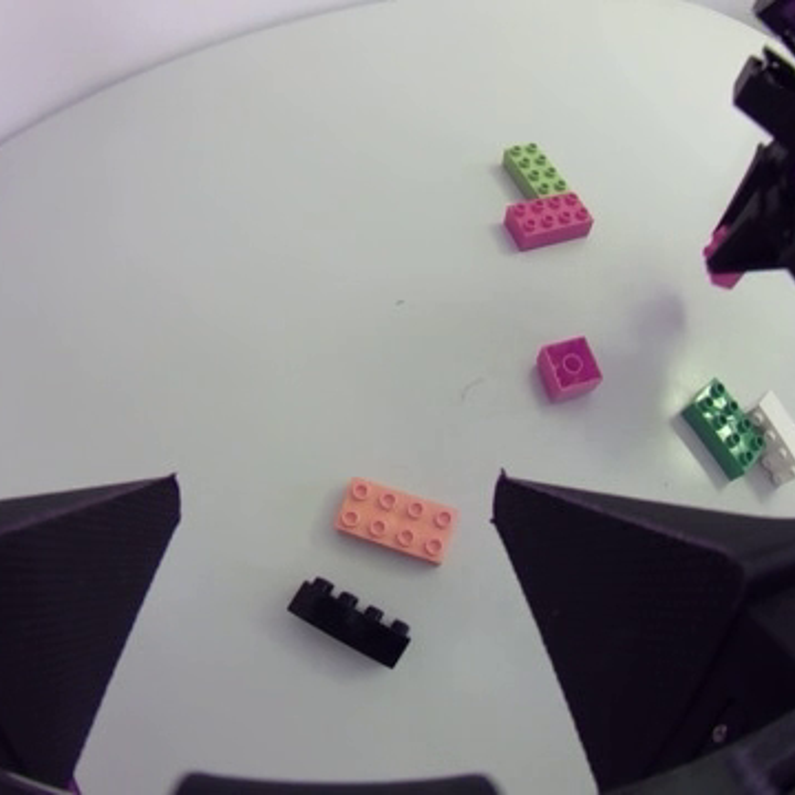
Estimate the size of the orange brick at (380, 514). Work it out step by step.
Real size ≈ 6.2 cm
Edge pixels: (343, 502), (450, 538)
Apparent size = sqrt((450 - 343)^2 + (538 - 502)^2) = 113 px
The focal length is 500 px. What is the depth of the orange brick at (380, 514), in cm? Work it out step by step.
Distance from the camera = focal length * real size / apparent size = 500 * 6.2 / 113 = 27.4 cm
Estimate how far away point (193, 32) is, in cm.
54.9
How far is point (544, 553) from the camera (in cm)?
8.7
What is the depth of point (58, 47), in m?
0.488
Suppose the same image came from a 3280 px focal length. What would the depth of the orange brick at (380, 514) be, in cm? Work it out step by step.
Distance from the camera = focal length * real size / apparent size = 3280 * 6.2 / 113 = 180.0 cm
